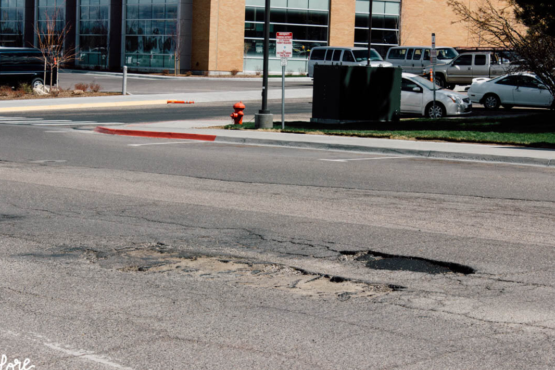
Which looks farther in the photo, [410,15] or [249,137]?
[410,15]

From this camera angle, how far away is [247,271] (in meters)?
7.06

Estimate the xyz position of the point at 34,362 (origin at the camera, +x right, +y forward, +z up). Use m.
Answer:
(-1.47, 4.78, -1.07)

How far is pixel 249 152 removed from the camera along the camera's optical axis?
59.0 feet

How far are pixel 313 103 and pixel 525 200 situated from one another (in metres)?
15.2

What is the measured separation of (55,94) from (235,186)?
1034 inches

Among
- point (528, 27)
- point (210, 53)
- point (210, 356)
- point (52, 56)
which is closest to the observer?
point (210, 356)

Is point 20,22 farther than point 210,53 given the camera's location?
Yes

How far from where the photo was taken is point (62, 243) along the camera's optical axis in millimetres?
8112

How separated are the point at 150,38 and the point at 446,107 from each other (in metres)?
35.8

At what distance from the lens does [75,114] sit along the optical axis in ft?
97.5

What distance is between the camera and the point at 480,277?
696cm

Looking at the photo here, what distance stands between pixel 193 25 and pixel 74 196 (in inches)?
1877

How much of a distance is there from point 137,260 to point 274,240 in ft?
5.20

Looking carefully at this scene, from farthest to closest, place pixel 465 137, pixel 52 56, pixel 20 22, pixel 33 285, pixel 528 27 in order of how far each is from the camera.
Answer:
pixel 20 22 > pixel 52 56 > pixel 528 27 > pixel 465 137 > pixel 33 285

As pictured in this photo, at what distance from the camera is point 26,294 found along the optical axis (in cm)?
626

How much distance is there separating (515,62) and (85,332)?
2183 centimetres

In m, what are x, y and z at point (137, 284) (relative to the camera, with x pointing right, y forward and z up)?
(-1.17, 6.62, -0.83)

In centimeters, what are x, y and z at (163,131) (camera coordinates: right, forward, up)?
(-312, 2166, 145)

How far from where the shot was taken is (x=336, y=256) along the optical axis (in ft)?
25.3

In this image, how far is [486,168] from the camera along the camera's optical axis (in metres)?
15.5

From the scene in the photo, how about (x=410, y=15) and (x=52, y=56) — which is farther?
(x=410, y=15)

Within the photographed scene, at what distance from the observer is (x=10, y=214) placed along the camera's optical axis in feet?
31.7
